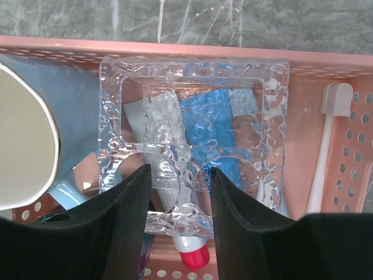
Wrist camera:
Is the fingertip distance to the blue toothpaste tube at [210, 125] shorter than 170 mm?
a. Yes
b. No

a

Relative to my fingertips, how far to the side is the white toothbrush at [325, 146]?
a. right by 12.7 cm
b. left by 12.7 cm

a

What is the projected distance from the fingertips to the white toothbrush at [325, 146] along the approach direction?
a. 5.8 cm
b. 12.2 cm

a

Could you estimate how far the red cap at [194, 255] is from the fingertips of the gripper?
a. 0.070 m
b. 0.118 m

b

